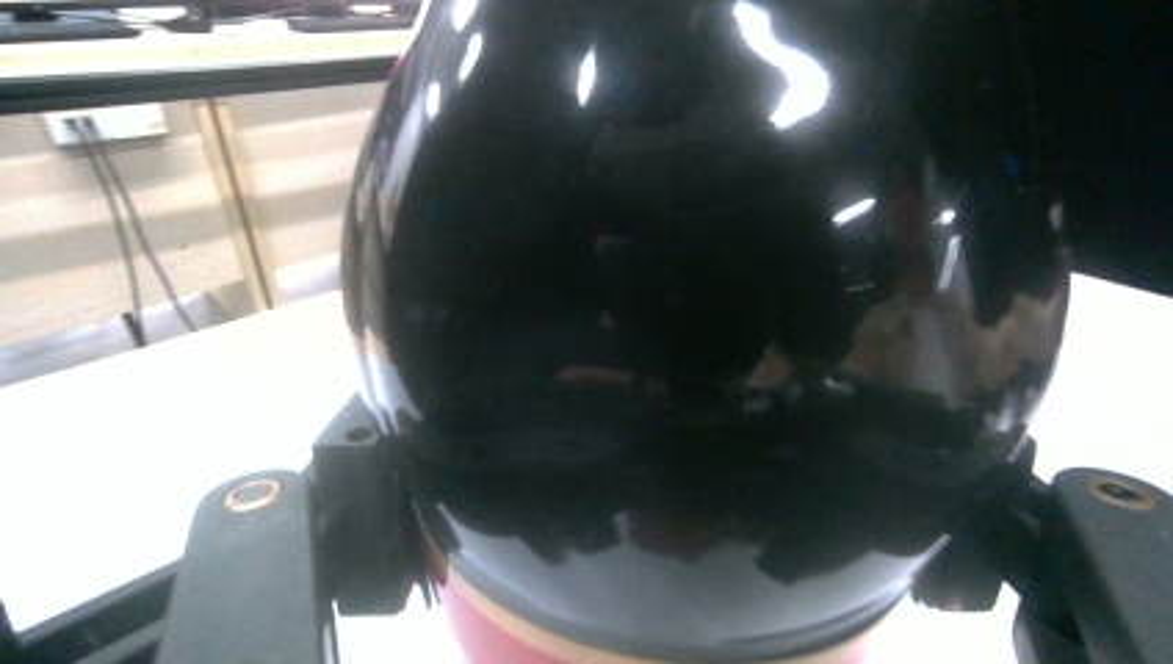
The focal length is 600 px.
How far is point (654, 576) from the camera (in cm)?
6.5
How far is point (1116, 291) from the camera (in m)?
0.45
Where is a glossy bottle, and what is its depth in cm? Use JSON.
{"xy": [706, 269], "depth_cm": 5.0}
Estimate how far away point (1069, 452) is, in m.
0.30
